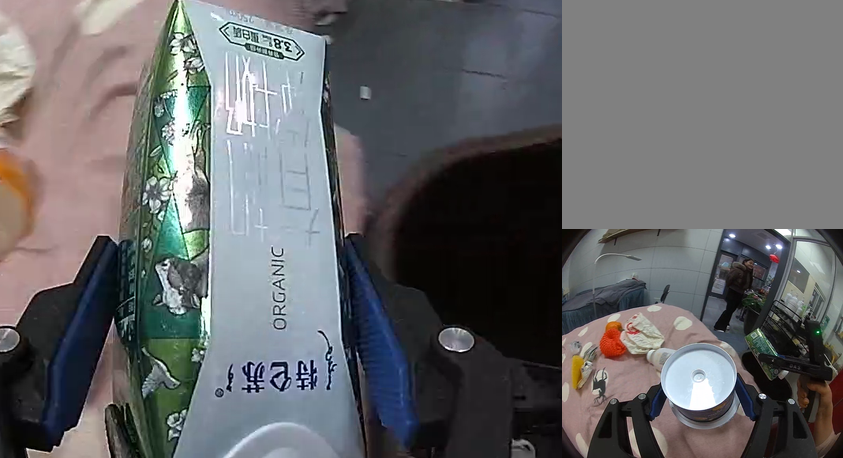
The nearer to the camera, of the point at (x=548, y=213) and the point at (x=249, y=429), is the point at (x=249, y=429).
The nearer to the camera, of the point at (x=187, y=378) and the point at (x=556, y=102), is the point at (x=187, y=378).
The camera is separated from the point at (x=154, y=224) by 10 cm.
The estimated depth of the point at (x=155, y=224) from the camera is 10 cm.
The z-distance from the camera to the point at (x=213, y=243) is 9 cm.
The estimated distance from the point at (x=187, y=378) to the point at (x=154, y=224) is 3 cm.
A straight line from the point at (x=548, y=213) to the point at (x=155, y=224) would be 30 cm long.
